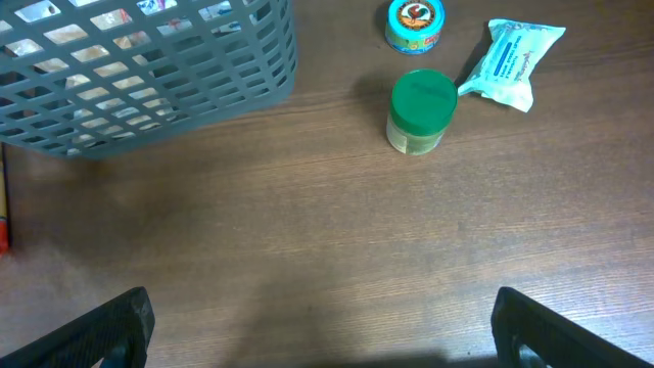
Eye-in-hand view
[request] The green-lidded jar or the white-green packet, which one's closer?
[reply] the green-lidded jar
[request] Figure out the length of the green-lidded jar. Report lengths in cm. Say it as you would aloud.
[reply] ten centimetres
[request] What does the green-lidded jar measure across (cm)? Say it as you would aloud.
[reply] six centimetres
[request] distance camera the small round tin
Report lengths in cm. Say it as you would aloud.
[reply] forty-three centimetres
